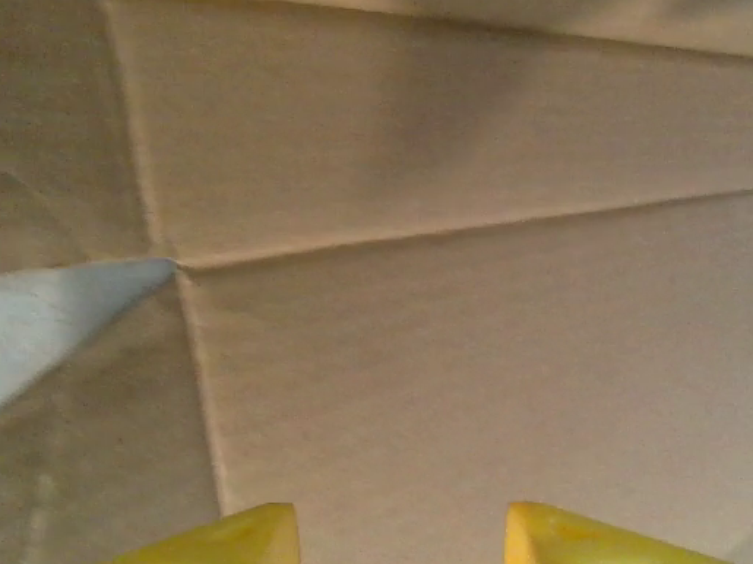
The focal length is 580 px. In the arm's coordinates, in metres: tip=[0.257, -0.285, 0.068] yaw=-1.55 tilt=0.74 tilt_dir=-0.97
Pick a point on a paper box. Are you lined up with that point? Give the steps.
Paper box: pixel (522, 374)
Spot straight below the gripper: (280, 465)
Offset right in the picture ≈ 0.076 m
Offset up in the picture ≈ 0.012 m
Picture right, in the arm's axes = (cos(yaw), sin(yaw)) = (cos(-1.55), sin(-1.55)) = (0.021, -1.000)
Picture up, in the arm's axes = (-sin(yaw), cos(yaw)) = (1.000, 0.021)
Move = offset right · picture right + offset up · picture up = 0.076 · (0.021, -1.000) + 0.012 · (1.000, 0.021) = (0.014, -0.076) m
Goal = tip + move = (0.257, -0.285) + (0.014, -0.076) = (0.271, -0.361) m
Distance to move = √(0.014² + (-0.076)²) = 0.077 m
Lined up (within 0.02 m)? 0.077 ≥ 0.02, so no
